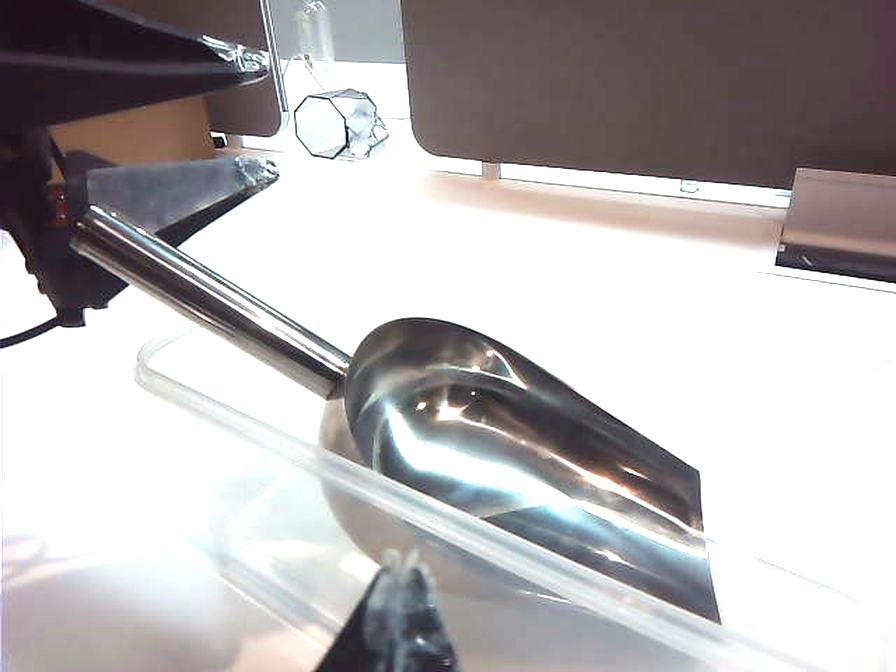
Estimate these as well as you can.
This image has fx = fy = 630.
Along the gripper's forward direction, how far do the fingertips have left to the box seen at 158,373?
124 mm
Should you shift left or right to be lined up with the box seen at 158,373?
left
